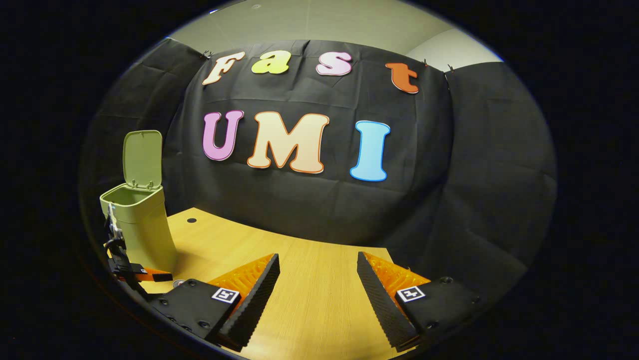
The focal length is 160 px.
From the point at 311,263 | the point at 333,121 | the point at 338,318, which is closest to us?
the point at 338,318

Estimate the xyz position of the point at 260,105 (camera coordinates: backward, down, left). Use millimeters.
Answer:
(-585, -445, 240)

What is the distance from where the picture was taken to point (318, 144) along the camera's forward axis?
583 millimetres

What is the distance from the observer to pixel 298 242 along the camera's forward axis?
0.599 metres

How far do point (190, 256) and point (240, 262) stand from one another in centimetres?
16.7

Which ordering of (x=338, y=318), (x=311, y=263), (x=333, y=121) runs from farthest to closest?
(x=333, y=121)
(x=311, y=263)
(x=338, y=318)

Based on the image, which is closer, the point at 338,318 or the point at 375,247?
the point at 338,318

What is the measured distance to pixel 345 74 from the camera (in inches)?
21.48

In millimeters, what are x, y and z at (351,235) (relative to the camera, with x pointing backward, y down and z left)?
(-650, 183, -148)

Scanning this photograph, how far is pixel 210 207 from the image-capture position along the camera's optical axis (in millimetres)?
714

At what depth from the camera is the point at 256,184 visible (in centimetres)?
63.5

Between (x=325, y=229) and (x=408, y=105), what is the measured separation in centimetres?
70.8

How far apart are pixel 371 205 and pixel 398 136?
0.326 meters

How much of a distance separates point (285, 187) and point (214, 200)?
39.4cm

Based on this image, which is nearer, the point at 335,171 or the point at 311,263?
the point at 311,263

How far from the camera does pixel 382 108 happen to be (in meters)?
0.543

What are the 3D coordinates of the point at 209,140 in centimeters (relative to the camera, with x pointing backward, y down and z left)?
(-63.5, -30.3, 51.6)

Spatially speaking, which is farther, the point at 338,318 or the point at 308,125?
the point at 308,125

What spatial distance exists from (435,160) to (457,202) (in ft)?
0.709

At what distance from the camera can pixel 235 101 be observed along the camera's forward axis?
591 millimetres

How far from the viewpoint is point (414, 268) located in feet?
2.107

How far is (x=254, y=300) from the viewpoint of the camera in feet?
0.239

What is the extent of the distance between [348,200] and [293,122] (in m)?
0.403
